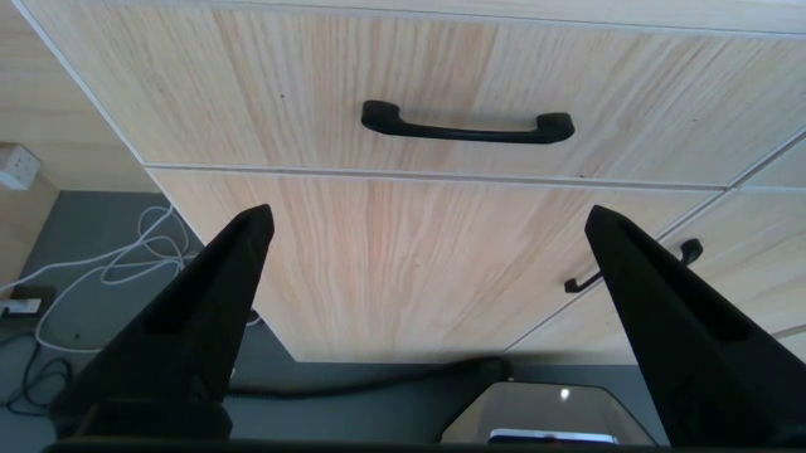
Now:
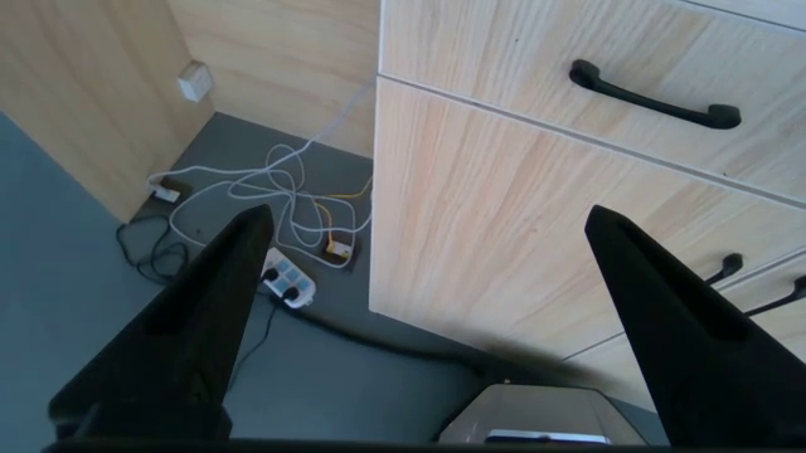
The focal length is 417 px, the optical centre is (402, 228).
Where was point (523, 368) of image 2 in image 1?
[472, 365]
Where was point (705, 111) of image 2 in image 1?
[534, 124]
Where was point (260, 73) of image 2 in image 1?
[91, 139]
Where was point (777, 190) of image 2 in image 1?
[639, 179]
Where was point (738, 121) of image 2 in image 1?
[571, 130]
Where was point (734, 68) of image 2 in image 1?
[545, 76]
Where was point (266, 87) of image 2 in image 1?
[106, 151]
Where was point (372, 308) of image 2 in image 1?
[297, 359]
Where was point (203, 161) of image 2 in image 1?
[57, 257]
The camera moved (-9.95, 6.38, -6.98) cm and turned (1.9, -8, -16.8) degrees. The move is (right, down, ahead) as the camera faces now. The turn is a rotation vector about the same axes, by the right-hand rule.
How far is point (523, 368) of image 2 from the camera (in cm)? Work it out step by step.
Match in image 1: (472, 365)
Lens distortion: small
With the camera's turn undone = (472, 365) rotated by (-1.9, 8, 16.8) degrees = (487, 408)
Shift in y = 408 - 368 = 40 px
Pixels from centre = 408 - 228 = 180 px
Depth = (focal length · move down - pixels from centre · move ahead) / shift = (417 · 6.38 - 180 · (-6.98)) / 40 = (2660.46 - (-1256.4)) / 40 = 3916.86 / 40 = 97.9 cm
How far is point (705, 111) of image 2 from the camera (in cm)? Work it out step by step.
Match in image 1: (534, 124)
Lens distortion: small
With the camera's turn undone = (534, 124) rotated by (-1.9, 8, 16.8) degrees = (624, 186)
Shift in x = 624 - 705 = -81 px
Pixels from centre = 624 - 402 = 222 px
Depth = (focal length · move right - pixels from centre · move ahead) / shift = (417 · (-9.95) - 222 · (-6.98)) / (-81) = (-4149.15 - (-1549.56)) / (-81) = -2599.59 / (-81) = 32.1 cm
